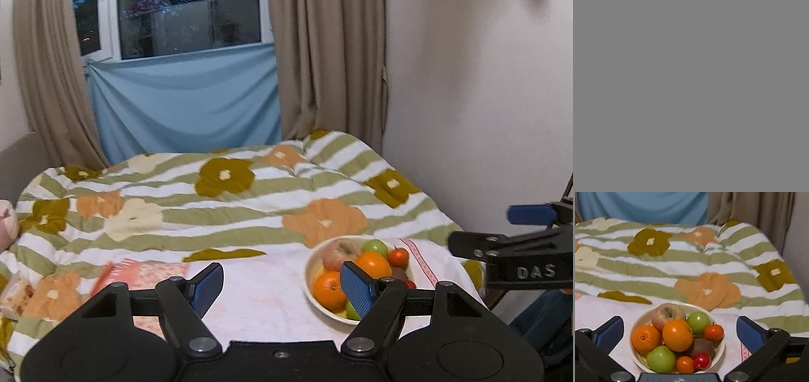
- the cream bowl near column 637, row 360 / the red-yellow apple near column 668, row 314 distance (cm): 11.4
- the cream bowl near column 637, row 360 depth estimate (cm): 34.5
- the red-yellow apple near column 668, row 314 camera range (cm): 40.4
- pixel column 756, row 304 farther than pixel column 672, row 321 by (cm): 41.6
- relative depth pixel column 778, row 236 wrt pixel column 734, row 347 (cm): 98.3
